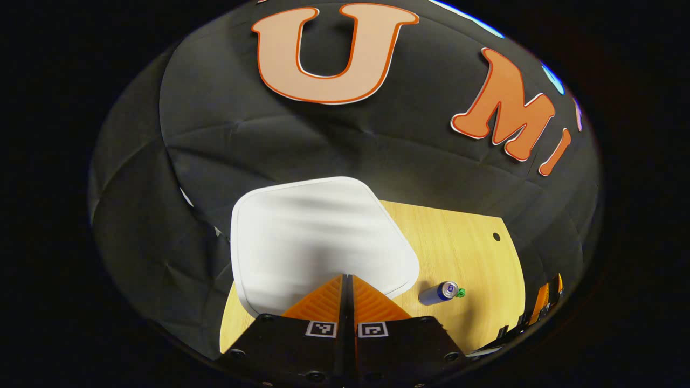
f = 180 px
Query: Is the surface at (266,309) nearer than 30 centimeters to the camera or not? Yes or no?
Result: yes
Query: depth from camera for the surface at (215,202)
Use cm. A rough figure will do. Leave out the unit.
Result: 55
Query: What is the depth value of the surface at (308,178)? Use cm. A rough figure will do. Leave out the unit.
Result: 56
